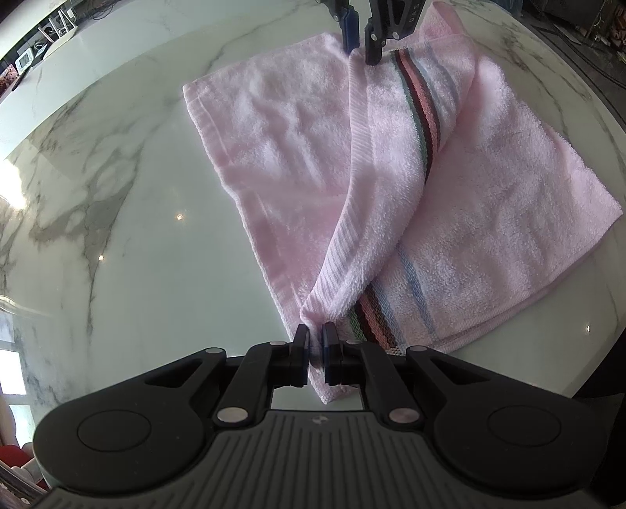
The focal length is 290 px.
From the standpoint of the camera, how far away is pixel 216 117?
226 mm

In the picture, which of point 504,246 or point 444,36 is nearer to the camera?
point 504,246

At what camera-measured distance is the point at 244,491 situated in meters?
0.04

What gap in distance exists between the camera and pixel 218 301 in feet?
0.58

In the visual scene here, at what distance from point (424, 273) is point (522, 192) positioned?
11.9 cm

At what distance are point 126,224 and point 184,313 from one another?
9.4cm

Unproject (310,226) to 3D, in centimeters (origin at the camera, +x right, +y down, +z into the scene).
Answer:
(-0.5, -2.4, 19.0)

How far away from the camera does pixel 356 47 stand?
9.55 inches

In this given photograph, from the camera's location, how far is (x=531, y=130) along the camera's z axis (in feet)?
0.64

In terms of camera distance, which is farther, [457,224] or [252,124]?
[252,124]

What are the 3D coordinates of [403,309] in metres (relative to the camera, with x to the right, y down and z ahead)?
(0.051, 0.028, 0.168)

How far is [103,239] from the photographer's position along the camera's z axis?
0.19 metres

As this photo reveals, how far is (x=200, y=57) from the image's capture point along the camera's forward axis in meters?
0.26

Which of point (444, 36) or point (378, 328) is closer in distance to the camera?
point (378, 328)

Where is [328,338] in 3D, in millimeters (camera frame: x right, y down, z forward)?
(4, 32, 120)

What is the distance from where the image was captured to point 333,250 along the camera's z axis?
0.557ft

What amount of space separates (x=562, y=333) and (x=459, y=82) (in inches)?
9.07

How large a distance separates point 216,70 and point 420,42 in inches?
8.79

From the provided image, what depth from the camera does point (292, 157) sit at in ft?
0.69

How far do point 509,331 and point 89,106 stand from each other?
0.51 metres

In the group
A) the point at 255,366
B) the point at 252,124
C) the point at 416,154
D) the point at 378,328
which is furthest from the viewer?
the point at 252,124

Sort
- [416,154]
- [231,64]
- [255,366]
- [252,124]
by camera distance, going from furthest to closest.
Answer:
[231,64] → [252,124] → [416,154] → [255,366]

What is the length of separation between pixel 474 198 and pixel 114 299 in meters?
0.28
